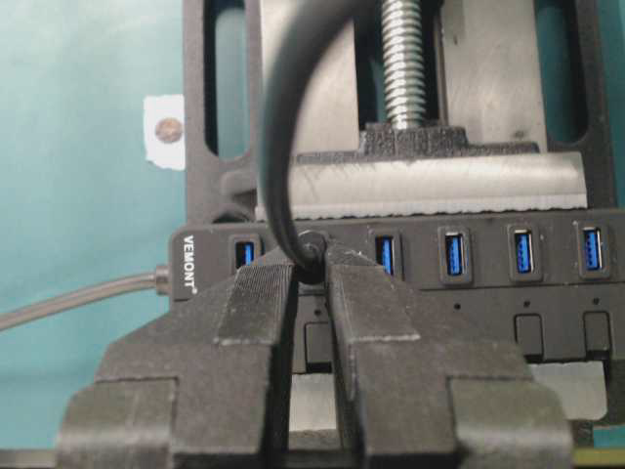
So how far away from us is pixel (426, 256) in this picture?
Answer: About 0.190 m
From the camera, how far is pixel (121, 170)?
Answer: About 0.252 m
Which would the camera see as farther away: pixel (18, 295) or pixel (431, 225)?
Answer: Pixel (18, 295)
